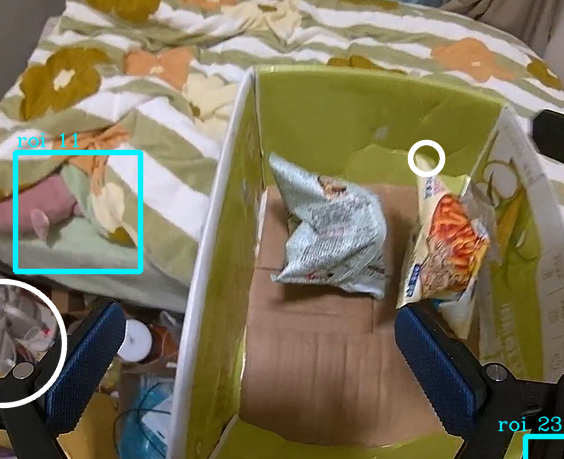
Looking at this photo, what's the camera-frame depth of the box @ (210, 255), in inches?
6.5 inches.
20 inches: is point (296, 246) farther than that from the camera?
No.
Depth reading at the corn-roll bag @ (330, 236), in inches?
8.9 inches.
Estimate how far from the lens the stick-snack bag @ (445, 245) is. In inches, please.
8.1 inches.
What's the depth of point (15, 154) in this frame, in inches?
17.9 inches.
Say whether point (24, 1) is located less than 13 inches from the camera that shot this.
No.
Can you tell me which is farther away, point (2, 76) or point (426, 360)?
Point (2, 76).
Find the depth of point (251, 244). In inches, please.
10.5 inches.
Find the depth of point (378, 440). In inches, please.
8.4 inches.
